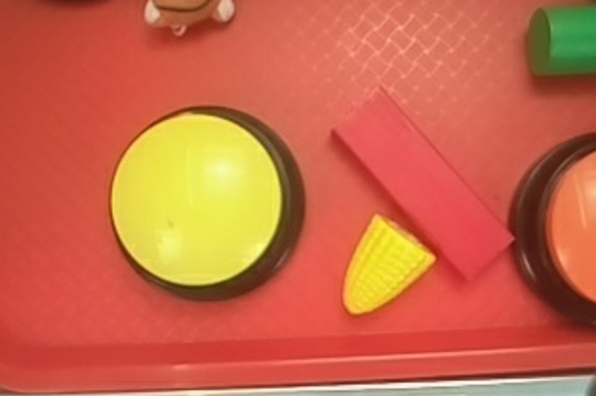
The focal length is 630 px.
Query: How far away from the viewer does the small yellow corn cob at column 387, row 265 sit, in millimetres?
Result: 268
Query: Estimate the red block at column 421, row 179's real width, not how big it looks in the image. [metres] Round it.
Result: 0.03
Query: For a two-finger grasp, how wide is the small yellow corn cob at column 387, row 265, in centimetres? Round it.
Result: 3
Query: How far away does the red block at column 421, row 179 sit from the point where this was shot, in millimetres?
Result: 280
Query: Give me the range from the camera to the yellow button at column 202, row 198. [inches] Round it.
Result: 10
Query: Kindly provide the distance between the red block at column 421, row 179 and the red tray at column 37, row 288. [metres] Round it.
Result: 0.18
